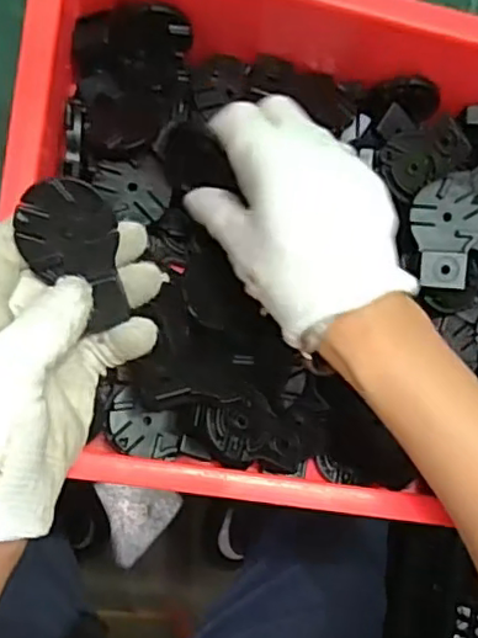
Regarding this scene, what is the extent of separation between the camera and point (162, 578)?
1056 millimetres

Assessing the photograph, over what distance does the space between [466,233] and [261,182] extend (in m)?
0.151

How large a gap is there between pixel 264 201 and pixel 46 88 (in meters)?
0.117

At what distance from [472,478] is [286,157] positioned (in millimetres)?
162

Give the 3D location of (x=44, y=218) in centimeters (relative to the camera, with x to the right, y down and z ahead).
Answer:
(-8.0, -3.8, 29.7)

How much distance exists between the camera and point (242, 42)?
42.7cm

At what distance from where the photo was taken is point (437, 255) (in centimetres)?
41.7

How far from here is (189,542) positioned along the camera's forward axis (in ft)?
3.459

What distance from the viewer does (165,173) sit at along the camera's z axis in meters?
0.402

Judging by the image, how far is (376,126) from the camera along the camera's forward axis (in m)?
0.445

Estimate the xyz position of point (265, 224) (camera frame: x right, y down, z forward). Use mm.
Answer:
(11, -39, 331)

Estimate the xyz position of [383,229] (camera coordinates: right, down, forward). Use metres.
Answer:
(0.067, -0.037, 0.343)

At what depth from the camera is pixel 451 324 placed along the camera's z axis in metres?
0.443

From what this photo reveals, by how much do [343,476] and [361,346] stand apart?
0.134 metres

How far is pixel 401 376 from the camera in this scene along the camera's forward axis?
1.016 feet

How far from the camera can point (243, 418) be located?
0.375m

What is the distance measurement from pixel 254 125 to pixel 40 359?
148 millimetres
